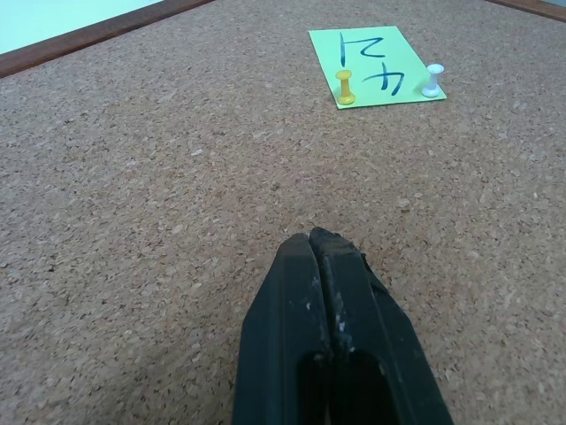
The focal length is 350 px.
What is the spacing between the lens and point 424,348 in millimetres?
90

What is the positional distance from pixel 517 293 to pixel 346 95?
3.98 inches

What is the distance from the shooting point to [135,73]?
0.169 metres

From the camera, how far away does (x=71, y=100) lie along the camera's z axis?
0.155 metres

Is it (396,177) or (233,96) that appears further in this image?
(233,96)

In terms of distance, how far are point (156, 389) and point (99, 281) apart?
0.037m

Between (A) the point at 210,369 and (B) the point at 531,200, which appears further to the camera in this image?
(B) the point at 531,200

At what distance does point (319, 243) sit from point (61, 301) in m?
0.074

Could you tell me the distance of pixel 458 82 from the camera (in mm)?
168

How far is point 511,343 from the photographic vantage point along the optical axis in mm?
90

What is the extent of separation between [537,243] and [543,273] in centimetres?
1.1

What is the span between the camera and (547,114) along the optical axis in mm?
152

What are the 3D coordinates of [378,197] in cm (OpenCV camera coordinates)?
(3.3, -0.6, 12.1)

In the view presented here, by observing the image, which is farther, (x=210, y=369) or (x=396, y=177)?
(x=396, y=177)

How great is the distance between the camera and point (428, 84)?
0.157 m

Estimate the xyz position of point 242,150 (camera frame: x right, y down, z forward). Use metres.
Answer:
(-0.016, -0.024, 0.135)

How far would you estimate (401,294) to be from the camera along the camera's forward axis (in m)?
0.099
